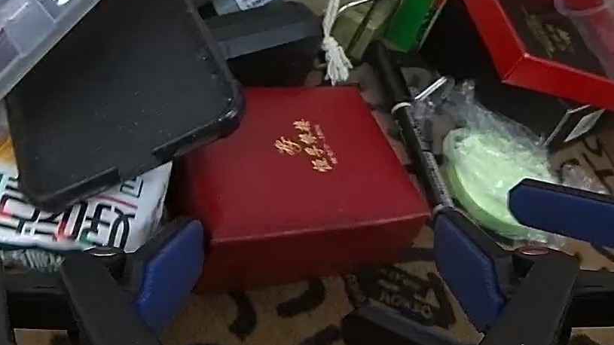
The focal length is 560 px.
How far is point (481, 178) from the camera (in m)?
0.254
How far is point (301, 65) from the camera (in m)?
0.237
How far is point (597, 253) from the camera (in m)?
0.261
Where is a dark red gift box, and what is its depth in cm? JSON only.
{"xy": [301, 175], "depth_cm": 18.8}
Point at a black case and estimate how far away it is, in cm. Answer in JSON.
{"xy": [120, 92], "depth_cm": 15.5}
